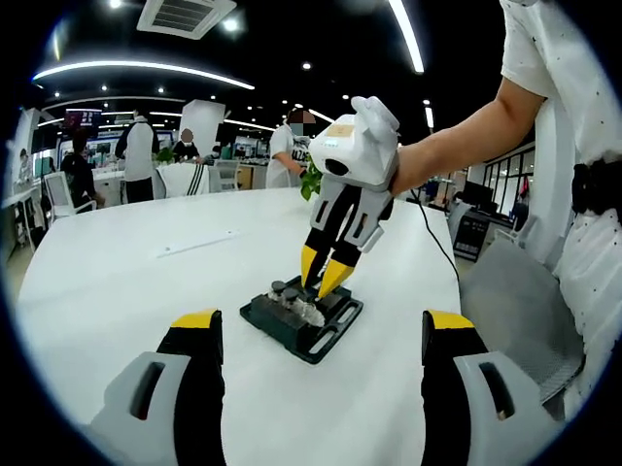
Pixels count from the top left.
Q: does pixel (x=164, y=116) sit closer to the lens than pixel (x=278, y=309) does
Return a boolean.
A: false
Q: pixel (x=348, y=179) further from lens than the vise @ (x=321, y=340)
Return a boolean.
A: false
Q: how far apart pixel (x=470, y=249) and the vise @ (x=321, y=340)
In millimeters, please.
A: 3239 mm
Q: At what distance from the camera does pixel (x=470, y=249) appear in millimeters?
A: 2501 mm
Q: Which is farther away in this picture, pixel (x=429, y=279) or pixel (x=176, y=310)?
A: pixel (x=429, y=279)
